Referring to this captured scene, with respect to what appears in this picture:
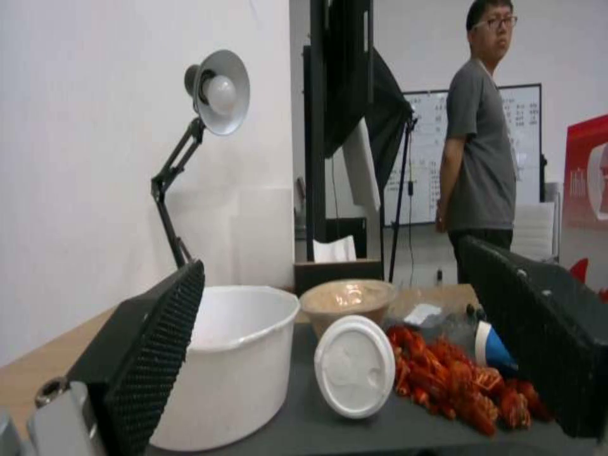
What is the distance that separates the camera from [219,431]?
0.986ft

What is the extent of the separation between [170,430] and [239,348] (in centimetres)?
9.3

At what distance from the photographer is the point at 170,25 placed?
0.828 meters

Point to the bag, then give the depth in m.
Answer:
(586, 178), 0.534 m

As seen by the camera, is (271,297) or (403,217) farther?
(403,217)

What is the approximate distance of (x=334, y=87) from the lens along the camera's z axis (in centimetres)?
101.5

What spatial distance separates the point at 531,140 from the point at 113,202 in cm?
316.4

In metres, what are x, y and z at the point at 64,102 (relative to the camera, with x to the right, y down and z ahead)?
(-0.643, -0.264, 0.817)

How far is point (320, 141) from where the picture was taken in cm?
98.6

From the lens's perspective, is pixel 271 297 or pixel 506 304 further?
pixel 271 297

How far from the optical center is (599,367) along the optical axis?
7.0 cm

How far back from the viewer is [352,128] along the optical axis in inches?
40.50

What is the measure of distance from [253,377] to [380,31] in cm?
290.9

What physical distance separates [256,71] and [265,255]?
38.0cm

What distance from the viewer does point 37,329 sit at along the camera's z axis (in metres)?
0.856

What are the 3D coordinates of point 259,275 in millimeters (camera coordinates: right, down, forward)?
(-117, 86, 841)

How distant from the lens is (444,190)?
1435 mm
